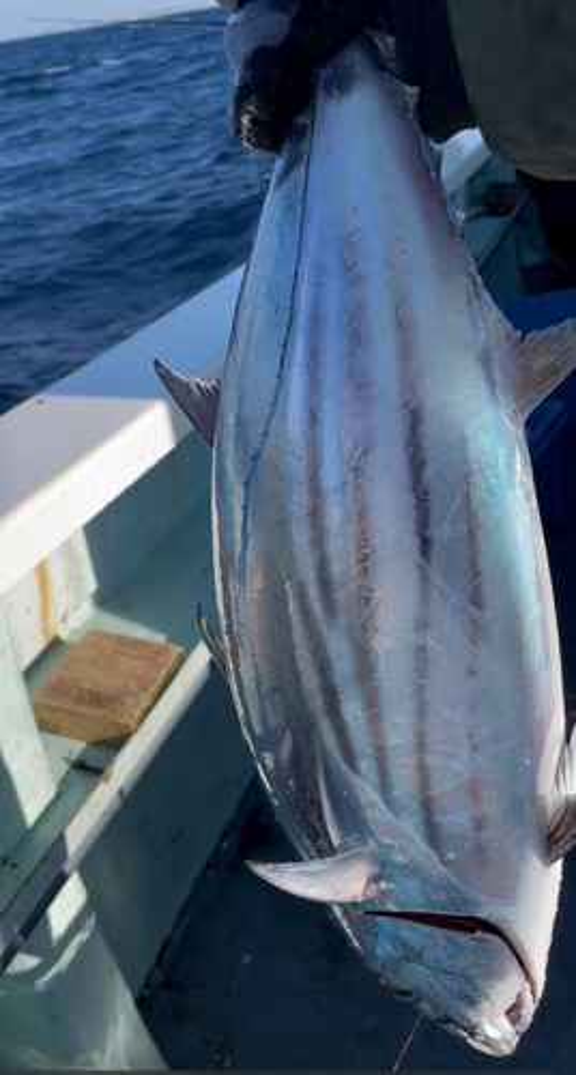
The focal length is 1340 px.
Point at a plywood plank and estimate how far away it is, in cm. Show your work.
Position in the image: (106, 686)
Endpoints: (39, 723), (179, 648)
Span in pixels = √((179 − 39)² + (723 − 648)²) = 159 px
Physical span ≈ 14.0 cm
Depth = focal length × physical span / span in pixels = 1340 × 14.0 / 159 = 118.0 cm
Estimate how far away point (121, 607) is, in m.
1.359
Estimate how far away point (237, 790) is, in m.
1.533
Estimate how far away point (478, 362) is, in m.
0.715
